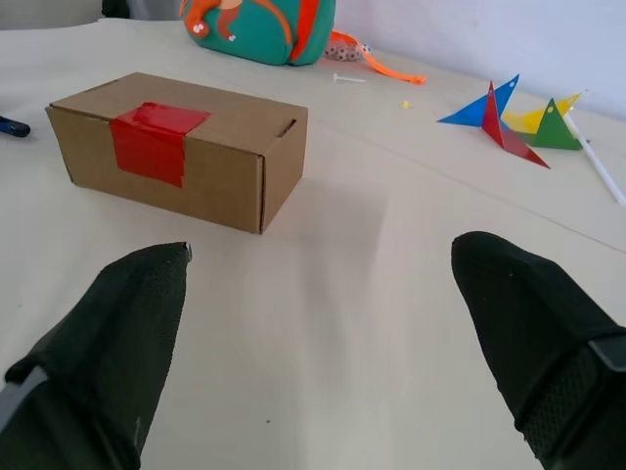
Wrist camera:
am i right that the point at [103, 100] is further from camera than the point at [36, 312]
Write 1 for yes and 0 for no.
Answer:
1
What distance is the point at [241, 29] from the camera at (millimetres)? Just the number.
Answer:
534
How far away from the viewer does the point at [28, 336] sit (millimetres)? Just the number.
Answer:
182
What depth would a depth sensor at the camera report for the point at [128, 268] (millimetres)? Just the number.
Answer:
75
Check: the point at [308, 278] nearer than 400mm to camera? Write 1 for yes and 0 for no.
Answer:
1
